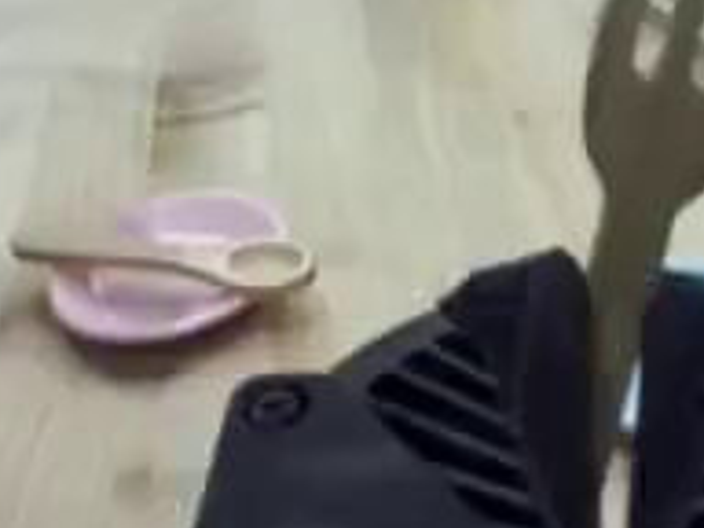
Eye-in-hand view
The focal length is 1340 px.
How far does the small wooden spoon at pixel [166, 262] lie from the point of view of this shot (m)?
0.460 meters
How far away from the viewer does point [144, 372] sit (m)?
0.445 meters
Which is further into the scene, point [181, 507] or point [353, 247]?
point [353, 247]
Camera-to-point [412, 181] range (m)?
0.503 meters
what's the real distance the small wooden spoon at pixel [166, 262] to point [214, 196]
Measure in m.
0.045 meters
